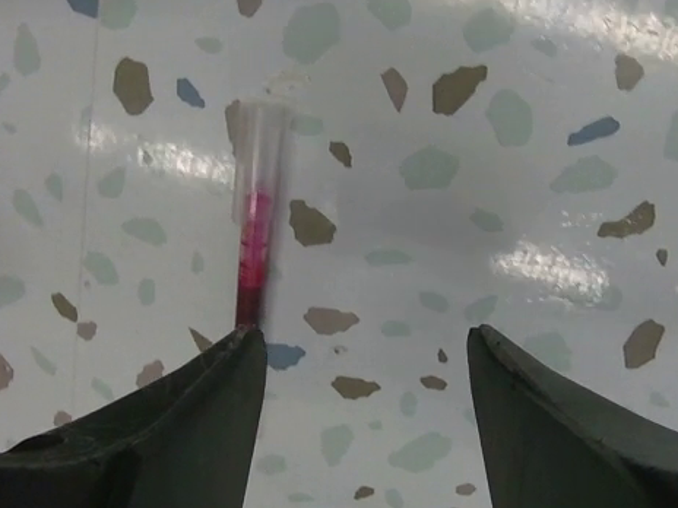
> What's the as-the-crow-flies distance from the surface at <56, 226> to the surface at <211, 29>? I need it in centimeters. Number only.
9.9
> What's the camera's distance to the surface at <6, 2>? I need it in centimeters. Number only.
20.1
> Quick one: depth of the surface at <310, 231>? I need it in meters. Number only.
0.210
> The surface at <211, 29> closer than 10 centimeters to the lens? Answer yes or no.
No
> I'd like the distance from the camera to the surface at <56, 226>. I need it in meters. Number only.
0.228
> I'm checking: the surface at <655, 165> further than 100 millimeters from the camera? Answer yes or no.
Yes
